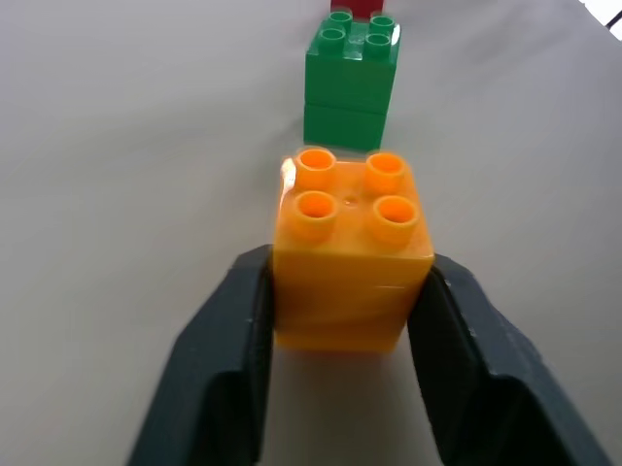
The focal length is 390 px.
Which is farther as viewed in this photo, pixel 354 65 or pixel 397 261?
pixel 354 65

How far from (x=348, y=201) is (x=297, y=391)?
0.044m

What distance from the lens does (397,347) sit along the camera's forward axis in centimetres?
9.3

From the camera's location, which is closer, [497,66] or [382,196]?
[382,196]

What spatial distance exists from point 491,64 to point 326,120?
0.346 feet

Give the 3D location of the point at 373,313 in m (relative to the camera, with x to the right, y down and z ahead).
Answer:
(0.014, 0.018, 0.089)

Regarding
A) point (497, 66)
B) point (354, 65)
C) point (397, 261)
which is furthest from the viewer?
point (497, 66)

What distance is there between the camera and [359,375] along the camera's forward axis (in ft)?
0.277

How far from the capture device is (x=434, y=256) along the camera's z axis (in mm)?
84

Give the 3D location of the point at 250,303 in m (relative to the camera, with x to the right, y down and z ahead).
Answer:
(-0.011, 0.013, 0.070)

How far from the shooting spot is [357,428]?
0.258 feet

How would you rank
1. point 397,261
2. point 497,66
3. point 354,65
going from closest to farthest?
point 397,261, point 354,65, point 497,66

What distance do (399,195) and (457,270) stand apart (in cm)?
2.1

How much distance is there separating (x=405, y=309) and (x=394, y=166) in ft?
0.109

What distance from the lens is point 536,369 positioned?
0.061 metres

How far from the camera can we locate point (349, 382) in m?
0.084

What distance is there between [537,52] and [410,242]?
0.183 meters

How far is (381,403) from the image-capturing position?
8.1cm

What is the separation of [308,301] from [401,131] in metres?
0.100

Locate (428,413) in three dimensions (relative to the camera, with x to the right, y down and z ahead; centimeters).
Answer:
(2.4, 3.7, 8.0)

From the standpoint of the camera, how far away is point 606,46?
20.0 cm

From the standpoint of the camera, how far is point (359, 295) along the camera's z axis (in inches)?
3.32

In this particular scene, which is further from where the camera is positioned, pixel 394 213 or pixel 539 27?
pixel 539 27
